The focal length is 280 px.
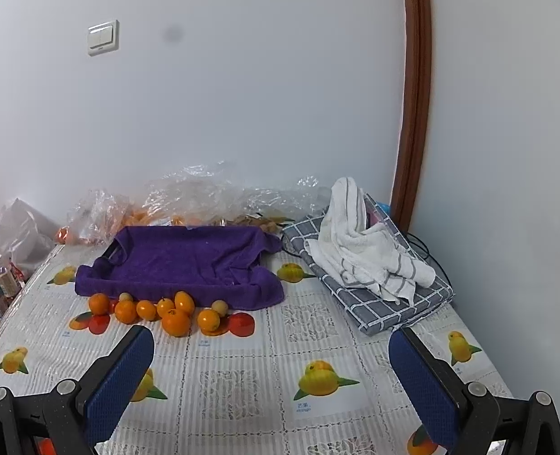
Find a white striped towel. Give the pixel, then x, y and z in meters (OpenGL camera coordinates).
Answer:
(364,248), at (0.146, -0.035, -0.463)

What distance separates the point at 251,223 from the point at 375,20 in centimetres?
62.0

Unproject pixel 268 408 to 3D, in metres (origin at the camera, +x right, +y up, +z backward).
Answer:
(-0.013, -0.213, -0.280)

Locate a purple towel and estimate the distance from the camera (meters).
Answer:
[184,264], 0.526 meters

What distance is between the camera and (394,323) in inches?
15.48

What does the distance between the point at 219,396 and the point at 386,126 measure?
0.71 metres

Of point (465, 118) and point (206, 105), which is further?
point (206, 105)

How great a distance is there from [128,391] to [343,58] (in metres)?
0.73

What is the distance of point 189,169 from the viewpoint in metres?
0.62

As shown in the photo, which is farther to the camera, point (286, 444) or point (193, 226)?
point (193, 226)

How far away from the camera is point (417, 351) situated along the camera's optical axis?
0.09 m

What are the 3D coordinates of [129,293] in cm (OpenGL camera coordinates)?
(-25.8, -11.0, -41.8)

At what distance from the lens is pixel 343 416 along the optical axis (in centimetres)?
26.9

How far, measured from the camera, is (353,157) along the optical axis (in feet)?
2.32

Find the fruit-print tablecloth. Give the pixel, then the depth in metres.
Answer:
(248, 388), 0.303 metres

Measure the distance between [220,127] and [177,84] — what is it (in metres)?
0.15

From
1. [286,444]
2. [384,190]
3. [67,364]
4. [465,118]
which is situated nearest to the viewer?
[286,444]

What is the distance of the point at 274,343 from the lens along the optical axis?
1.227 ft

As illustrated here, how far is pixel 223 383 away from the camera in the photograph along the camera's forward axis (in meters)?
0.31

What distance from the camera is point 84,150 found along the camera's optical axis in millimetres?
595
